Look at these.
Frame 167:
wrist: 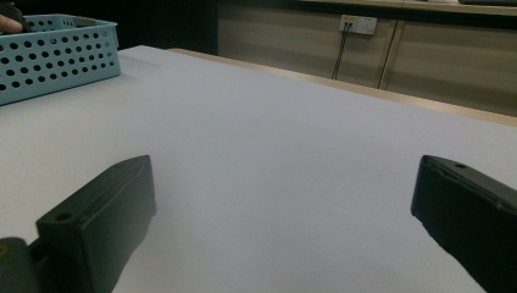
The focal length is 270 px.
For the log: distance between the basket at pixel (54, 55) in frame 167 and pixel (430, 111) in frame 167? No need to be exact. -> 54cm
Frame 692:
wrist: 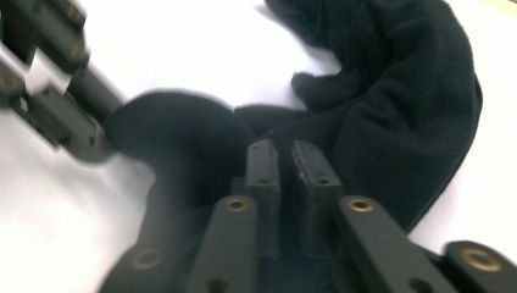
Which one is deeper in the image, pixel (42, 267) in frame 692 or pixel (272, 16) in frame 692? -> pixel (272, 16) in frame 692
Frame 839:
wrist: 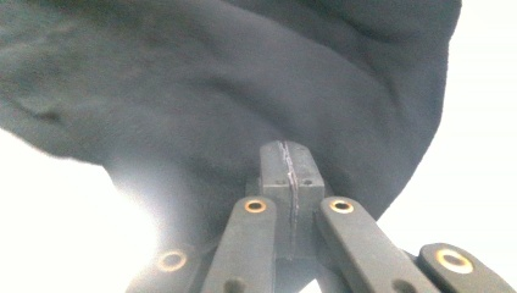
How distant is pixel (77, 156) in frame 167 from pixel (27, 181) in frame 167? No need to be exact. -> 4cm
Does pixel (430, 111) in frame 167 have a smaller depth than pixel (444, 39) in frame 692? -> no
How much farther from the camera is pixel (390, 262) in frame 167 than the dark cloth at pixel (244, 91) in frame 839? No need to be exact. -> 4cm
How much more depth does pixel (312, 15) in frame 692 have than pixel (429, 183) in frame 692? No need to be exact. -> 12cm
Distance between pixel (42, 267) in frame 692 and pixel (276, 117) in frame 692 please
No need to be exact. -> 15cm
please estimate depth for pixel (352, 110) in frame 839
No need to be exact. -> 14cm
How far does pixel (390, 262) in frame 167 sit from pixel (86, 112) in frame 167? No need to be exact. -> 37cm
